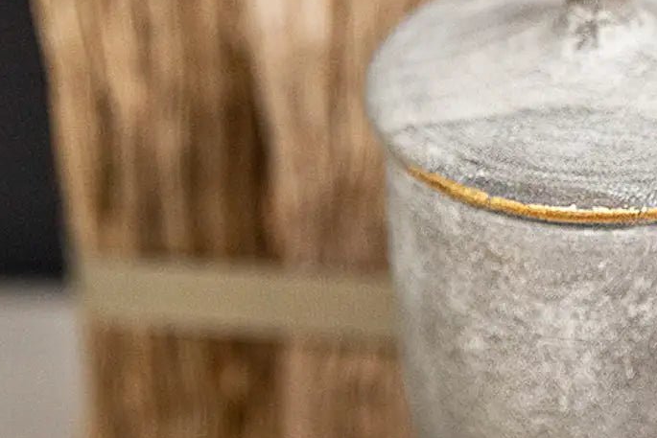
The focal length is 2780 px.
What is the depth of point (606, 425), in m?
0.637
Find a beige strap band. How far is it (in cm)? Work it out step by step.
Pixel: (236, 297)
Opposite edges: (79, 284), (392, 309)
Apparent size = sqrt((392 - 79)^2 + (309 - 284)^2) = 314 px
Physical size ≈ 8.9 cm
Distance = focal length * physical size / apparent size = 2780 * 8.9 / 314 = 78.8 cm
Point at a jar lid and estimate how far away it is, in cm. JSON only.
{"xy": [604, 92], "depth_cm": 61.8}
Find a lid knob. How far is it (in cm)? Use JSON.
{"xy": [597, 11], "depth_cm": 62.0}
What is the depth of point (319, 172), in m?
0.758
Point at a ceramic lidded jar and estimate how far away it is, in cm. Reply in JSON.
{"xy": [601, 268], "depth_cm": 60.9}
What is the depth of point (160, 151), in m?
0.761
